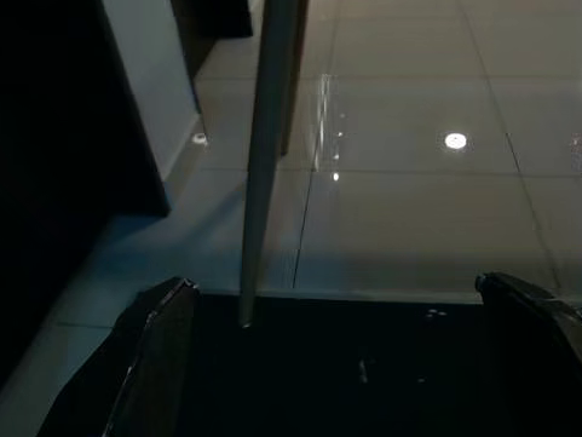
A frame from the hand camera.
The camera sees point column 281, row 74 at a depth of 26.1 inches.
The camera sees point column 41, row 356 at a depth of 36.4 inches.
The camera sees point column 163, row 190 at a depth of 45.4 inches.
The camera sees point column 185, row 237 at a depth of 44.5 inches.
The camera sees point column 130, row 61 at a depth of 38.7 inches.
